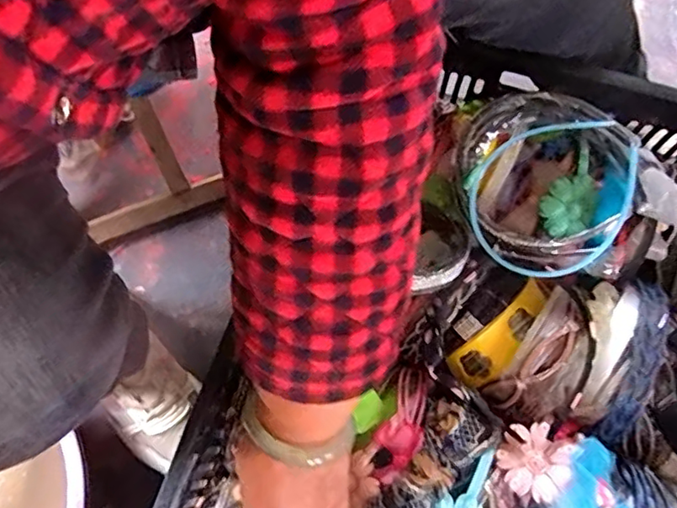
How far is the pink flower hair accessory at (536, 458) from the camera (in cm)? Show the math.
Opposite edges: (537, 423), (537, 504)
True size: about 6.2 cm
Apparent size = 504 - 423 = 81 px
Focal length: about 570 px
Depth = focal length * true size / apparent size = 570 * 6.2 / 81 = 43.6 cm
